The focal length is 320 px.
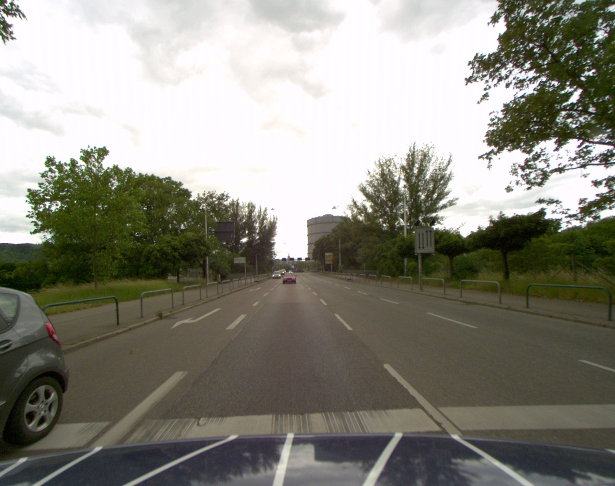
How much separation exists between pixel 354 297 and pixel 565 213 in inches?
444

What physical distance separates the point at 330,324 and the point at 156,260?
2099cm

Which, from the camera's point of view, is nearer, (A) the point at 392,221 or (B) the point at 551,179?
(B) the point at 551,179

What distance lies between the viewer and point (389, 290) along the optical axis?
2627 cm

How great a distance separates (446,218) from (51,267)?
45.5 m

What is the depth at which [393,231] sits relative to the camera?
45978 millimetres

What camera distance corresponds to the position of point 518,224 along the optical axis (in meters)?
17.7

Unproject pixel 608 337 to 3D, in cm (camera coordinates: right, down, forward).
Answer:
(743, 239, 814)

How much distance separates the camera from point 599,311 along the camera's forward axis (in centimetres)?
1157

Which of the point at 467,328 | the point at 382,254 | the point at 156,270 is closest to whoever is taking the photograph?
the point at 467,328

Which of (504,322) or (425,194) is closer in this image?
(504,322)

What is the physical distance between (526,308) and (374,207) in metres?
33.0

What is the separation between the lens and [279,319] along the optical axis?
10.7 metres

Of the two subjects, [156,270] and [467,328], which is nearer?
[467,328]

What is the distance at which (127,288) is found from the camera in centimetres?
2104

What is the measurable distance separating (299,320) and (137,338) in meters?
4.89

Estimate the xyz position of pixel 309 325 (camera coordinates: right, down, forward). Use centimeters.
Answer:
(5, 268, 1017)

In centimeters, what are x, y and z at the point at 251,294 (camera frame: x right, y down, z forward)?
(-421, 386, 2338)

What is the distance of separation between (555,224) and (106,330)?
20266 mm

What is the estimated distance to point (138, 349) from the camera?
23.5ft

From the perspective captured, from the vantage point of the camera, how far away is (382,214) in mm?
45426

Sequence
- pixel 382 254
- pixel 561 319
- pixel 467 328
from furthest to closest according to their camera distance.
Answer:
pixel 382 254
pixel 561 319
pixel 467 328

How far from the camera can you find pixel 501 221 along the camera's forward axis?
1797 cm
